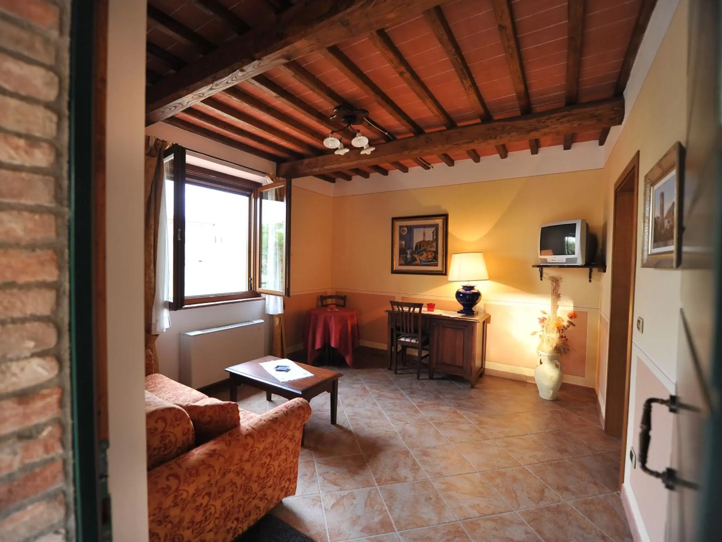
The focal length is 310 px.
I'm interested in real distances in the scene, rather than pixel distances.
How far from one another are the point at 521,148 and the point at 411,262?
2.06m

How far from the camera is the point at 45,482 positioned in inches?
20.9

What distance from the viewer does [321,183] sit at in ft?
17.0

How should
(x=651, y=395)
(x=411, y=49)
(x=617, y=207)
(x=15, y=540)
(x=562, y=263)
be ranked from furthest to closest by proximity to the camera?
(x=562, y=263), (x=617, y=207), (x=411, y=49), (x=651, y=395), (x=15, y=540)

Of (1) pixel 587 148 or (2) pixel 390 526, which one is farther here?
(1) pixel 587 148

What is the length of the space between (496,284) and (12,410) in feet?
14.5

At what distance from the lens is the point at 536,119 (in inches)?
117

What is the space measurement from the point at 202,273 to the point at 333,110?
94.5 inches

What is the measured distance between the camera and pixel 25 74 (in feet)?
1.62

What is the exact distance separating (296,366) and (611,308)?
2806 millimetres

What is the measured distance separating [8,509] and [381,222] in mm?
4800

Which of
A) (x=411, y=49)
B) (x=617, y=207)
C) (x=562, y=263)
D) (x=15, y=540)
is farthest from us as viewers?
(x=562, y=263)

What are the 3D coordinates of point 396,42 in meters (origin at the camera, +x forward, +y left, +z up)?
(2.12, -0.24, 1.55)

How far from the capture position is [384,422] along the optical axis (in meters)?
2.91

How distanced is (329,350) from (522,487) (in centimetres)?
306

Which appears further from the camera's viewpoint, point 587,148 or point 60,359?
point 587,148

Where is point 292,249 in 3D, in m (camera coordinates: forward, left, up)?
(4.67, 1.04, 0.33)

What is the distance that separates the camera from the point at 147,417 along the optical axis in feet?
4.30

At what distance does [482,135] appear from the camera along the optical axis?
10.5 ft

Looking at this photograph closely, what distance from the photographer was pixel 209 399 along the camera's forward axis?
182 centimetres

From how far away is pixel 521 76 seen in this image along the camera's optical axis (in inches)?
95.1

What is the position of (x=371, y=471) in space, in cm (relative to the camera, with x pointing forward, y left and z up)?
(222, -7, -143)
